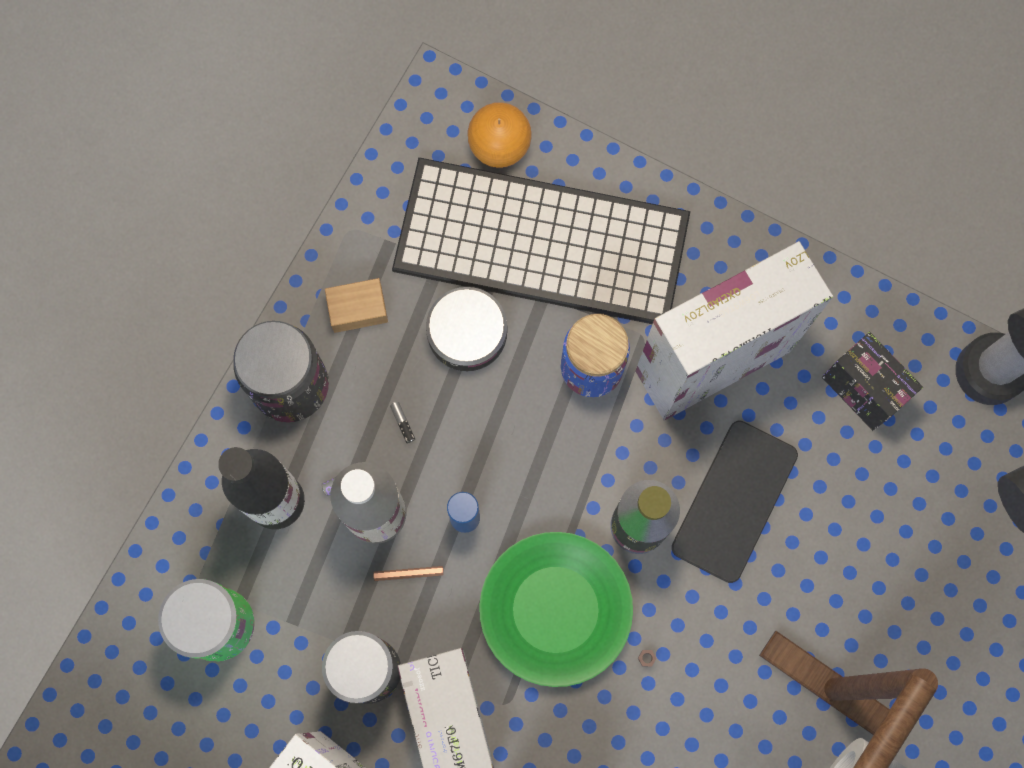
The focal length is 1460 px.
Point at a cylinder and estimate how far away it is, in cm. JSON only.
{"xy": [463, 512], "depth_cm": 143.4}
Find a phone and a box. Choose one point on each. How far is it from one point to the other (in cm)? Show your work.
Phone: at (734, 501), depth: about 151.0 cm
Box: at (871, 381), depth: about 147.0 cm
Offset across the image: about 18.1 cm
Depth offset = 151.0 - 147.0 = 4.0 cm
Straight-line distance = sqrt(offset across the image^2 + depth offset^2) = sqrt(18.1^2 + 4.0^2) = 18.5 cm
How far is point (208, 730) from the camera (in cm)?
146.6
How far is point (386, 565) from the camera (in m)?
1.503
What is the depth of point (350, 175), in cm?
159.6
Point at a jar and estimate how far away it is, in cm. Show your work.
Position in the image: (594, 355)
Edge pixels: (563, 345), (625, 365)
Size in pixels = sqrt((625 - 563)^2 + (365 - 345)^2) = 65 px
True size: about 6.4 cm
Distance = focal length * true size / size in pixels = 1460 * 6.4 / 65 = 143.8 cm
